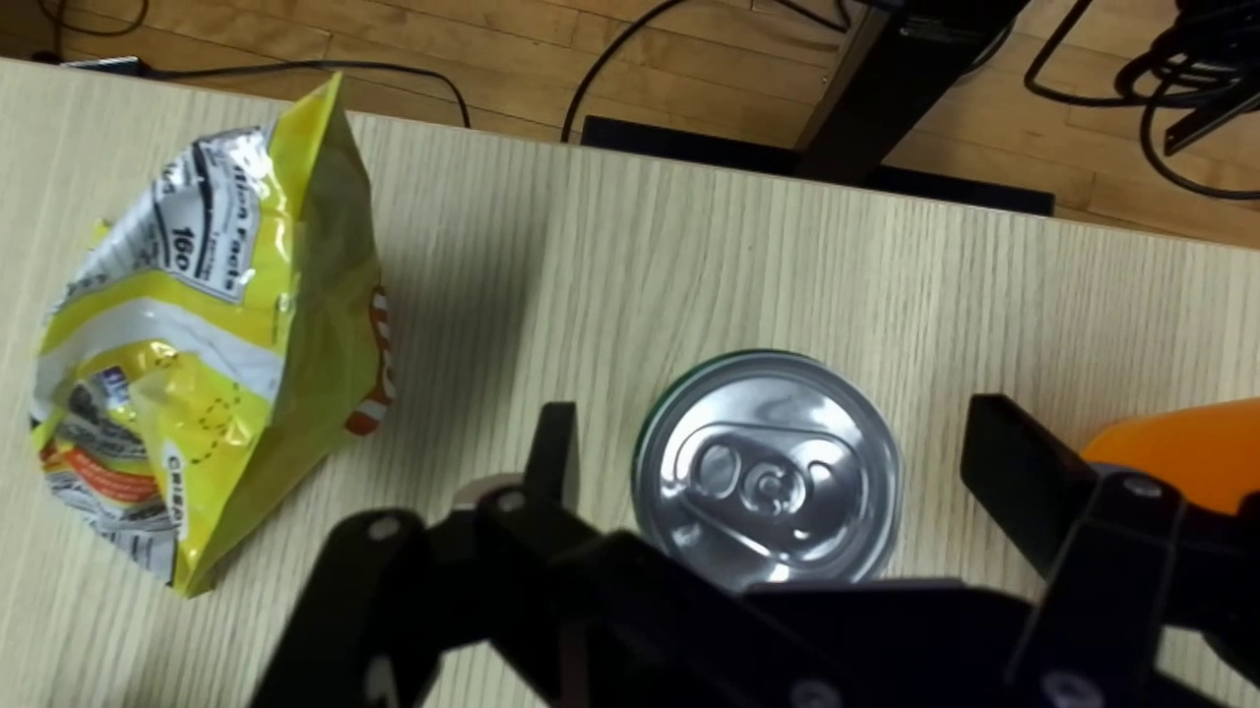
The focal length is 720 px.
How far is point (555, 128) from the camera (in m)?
1.07
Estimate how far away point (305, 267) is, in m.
0.17
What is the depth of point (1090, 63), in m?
1.08
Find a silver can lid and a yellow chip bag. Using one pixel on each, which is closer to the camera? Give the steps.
Silver can lid: pixel (767, 473), depth ≈ 14.4 cm
Yellow chip bag: pixel (217, 343), depth ≈ 17.6 cm
Comparison: 14.4 < 17.6
Closer to the camera: silver can lid
